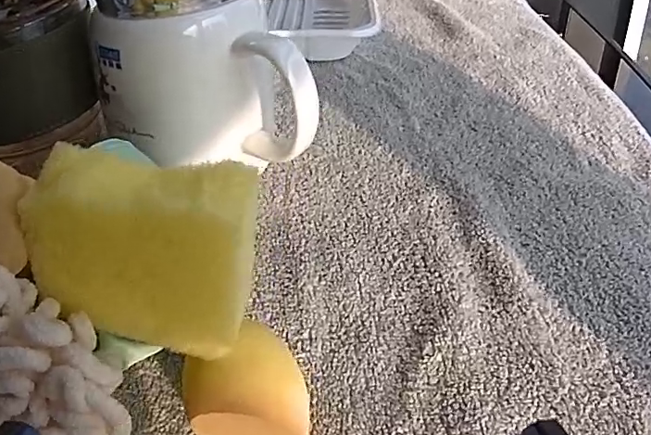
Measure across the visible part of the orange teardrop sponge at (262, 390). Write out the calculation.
Actual size ≈ 3.8 cm
Opposite edges: (186, 416), (304, 377)
Apparent size = √((304 - 186)² + (416 - 377)²) = 124 px
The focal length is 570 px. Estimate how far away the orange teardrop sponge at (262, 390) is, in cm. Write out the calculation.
Depth = focal length · actual size / apparent size = 570 · 3.8 / 124 = 17.5 cm
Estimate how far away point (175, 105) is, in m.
0.245
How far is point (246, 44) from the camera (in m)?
0.233
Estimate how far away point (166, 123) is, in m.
0.251
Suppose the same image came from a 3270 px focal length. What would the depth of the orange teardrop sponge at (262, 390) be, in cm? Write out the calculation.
Depth = focal length · actual size / apparent size = 3270 · 3.8 / 124 = 100.2 cm
